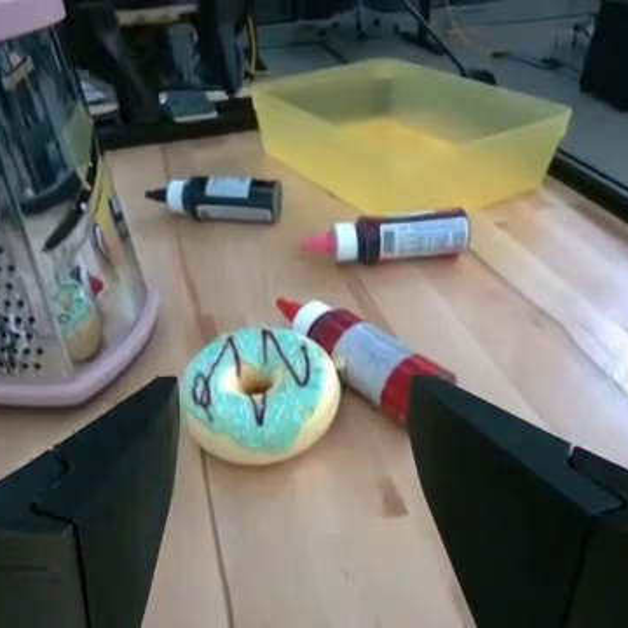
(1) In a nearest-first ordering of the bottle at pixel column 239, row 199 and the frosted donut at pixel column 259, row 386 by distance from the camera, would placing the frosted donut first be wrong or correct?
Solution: correct
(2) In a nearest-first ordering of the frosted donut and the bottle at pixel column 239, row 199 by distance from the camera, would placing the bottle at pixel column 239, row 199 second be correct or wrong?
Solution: correct
